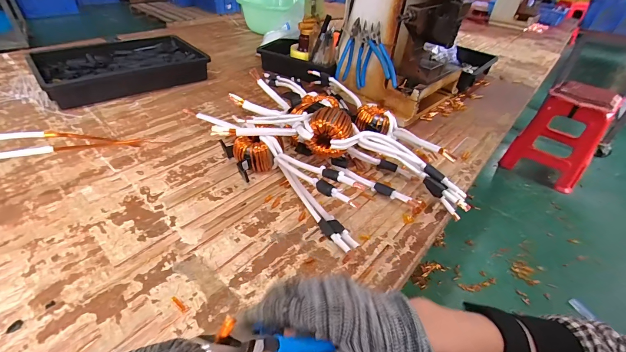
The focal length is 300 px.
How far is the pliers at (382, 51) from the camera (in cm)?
68.0
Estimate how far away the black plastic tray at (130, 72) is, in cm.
79.6
